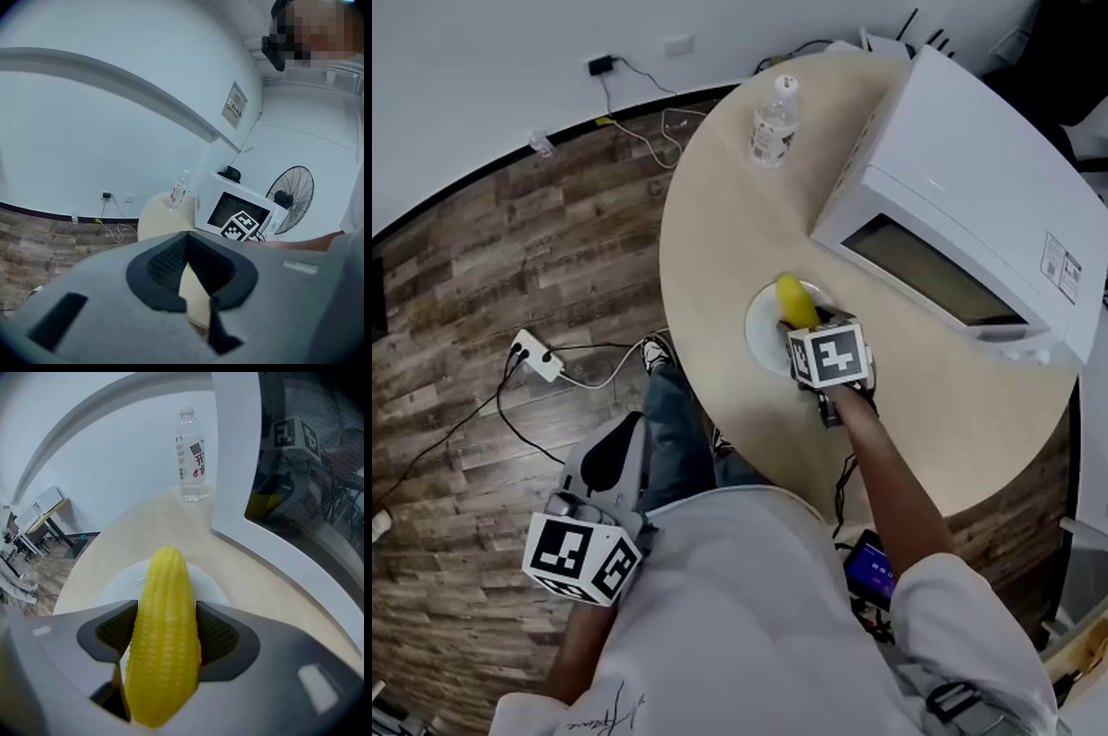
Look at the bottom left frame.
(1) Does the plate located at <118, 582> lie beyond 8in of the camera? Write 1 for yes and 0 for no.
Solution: 0
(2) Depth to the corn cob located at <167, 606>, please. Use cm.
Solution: 8.9cm
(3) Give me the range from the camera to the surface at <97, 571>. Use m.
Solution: 0.147m
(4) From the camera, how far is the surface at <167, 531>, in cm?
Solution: 19.7cm
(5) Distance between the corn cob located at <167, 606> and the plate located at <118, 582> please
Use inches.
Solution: 3.2in
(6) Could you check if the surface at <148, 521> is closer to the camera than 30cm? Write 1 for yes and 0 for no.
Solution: 1
